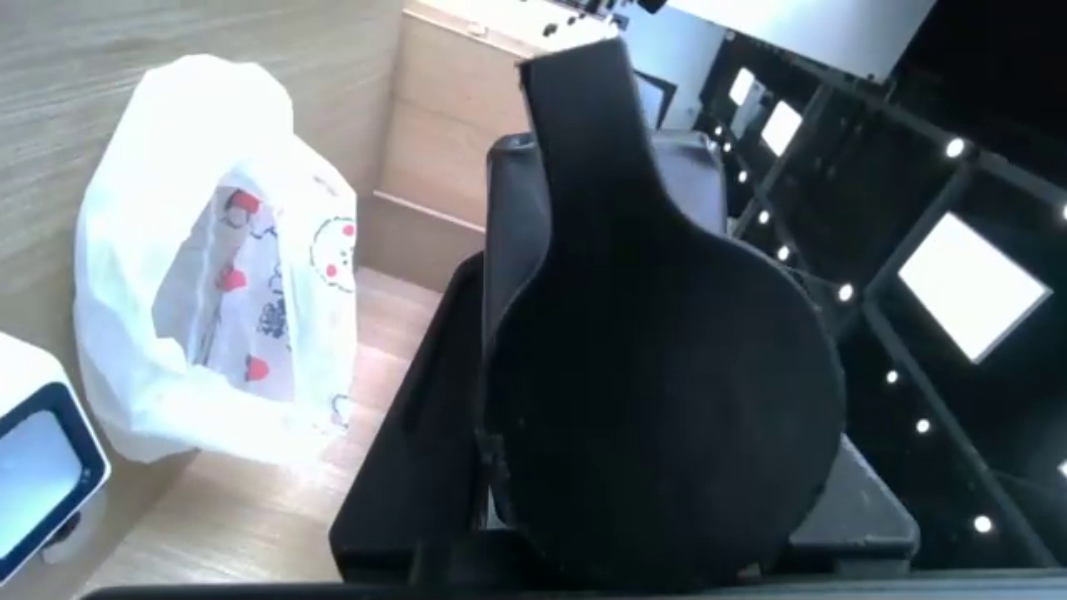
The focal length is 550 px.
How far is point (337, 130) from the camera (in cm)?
64.6
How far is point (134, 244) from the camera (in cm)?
32.1
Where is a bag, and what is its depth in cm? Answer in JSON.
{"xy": [217, 242], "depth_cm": 49.5}
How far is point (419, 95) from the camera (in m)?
0.808
